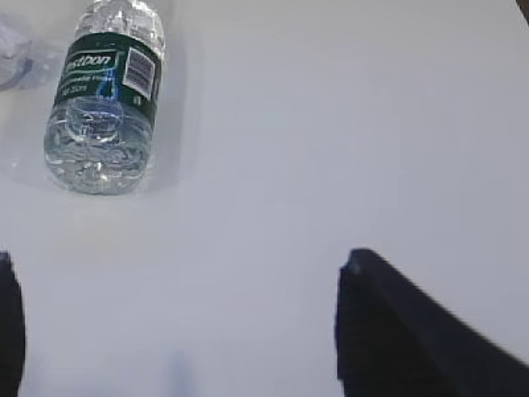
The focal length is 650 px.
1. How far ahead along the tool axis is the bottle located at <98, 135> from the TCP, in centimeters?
I'd say 22.6 centimeters.
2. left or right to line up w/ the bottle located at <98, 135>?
I'm going with left.
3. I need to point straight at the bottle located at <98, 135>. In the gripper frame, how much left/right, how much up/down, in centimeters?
Shift 3.9 centimeters to the left and 7.5 centimeters down.
